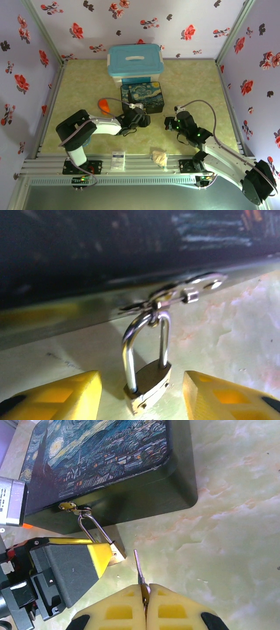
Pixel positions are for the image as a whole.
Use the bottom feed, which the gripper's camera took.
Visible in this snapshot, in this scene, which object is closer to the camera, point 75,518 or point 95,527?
point 75,518

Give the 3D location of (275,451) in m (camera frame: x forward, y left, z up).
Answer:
(0.169, -0.132, 0.072)

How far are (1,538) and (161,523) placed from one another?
0.160 meters

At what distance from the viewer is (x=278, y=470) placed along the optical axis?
6.41 inches

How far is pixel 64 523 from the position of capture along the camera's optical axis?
0.817 ft

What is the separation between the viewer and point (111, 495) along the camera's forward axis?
169 mm

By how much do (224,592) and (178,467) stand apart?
0.118 metres

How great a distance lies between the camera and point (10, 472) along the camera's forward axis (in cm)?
55.3

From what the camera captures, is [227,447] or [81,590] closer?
[81,590]

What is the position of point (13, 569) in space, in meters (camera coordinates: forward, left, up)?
(0.140, 0.100, -0.035)

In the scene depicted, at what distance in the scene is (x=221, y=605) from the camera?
0.509 feet

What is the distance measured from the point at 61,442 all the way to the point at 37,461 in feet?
0.165

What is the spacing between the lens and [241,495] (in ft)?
0.571

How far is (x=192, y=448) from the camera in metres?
0.216

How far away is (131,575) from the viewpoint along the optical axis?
0.213m

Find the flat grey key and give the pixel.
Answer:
(138, 568)

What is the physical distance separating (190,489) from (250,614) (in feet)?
0.394

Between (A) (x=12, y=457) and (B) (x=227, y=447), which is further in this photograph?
(A) (x=12, y=457)
